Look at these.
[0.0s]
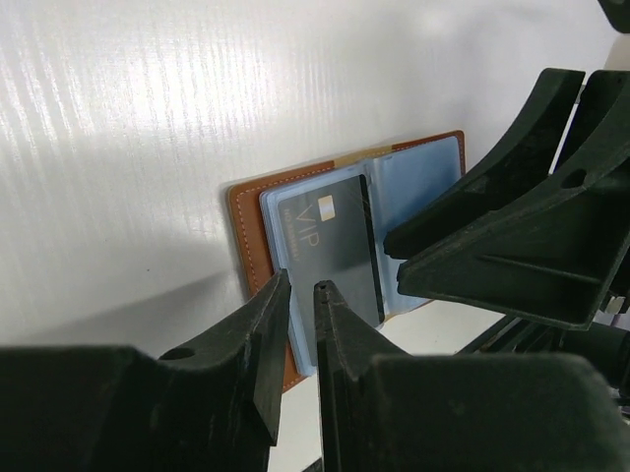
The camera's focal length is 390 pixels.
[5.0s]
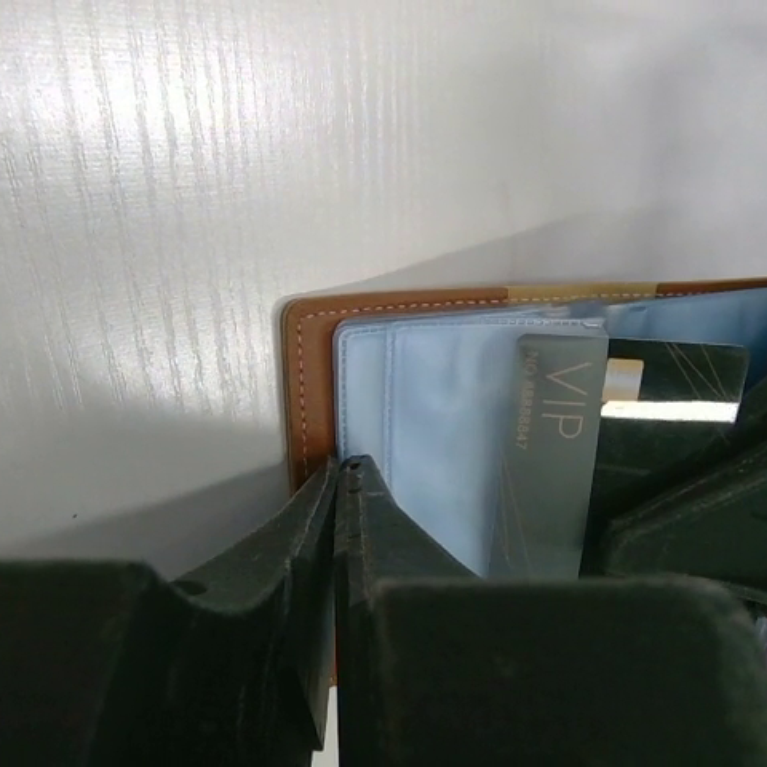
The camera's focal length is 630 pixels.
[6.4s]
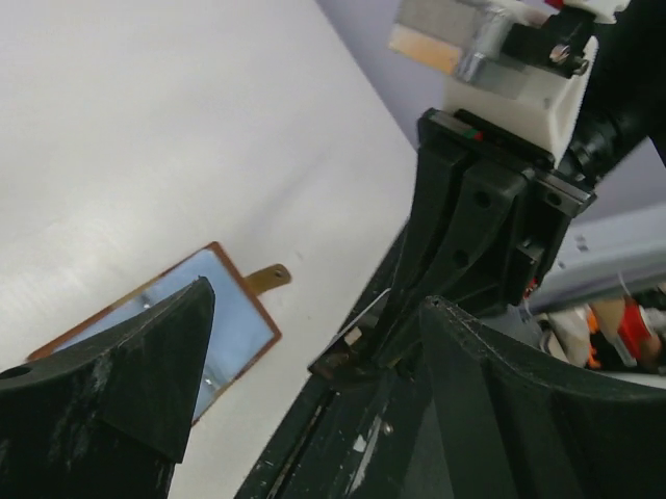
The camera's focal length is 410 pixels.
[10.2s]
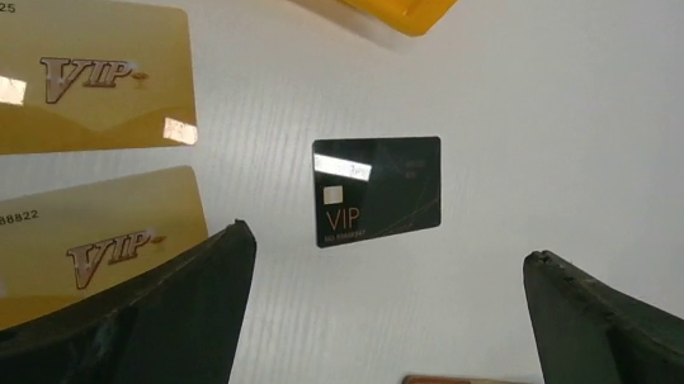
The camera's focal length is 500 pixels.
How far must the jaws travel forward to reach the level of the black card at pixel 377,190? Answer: roughly 9.4 centimetres
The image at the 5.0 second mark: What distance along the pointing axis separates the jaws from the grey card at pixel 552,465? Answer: roughly 0.5 centimetres
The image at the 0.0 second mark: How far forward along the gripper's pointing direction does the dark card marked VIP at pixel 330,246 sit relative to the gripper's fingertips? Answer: roughly 3.6 centimetres
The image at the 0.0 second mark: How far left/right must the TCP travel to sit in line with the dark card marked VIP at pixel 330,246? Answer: 1.2 centimetres to the right
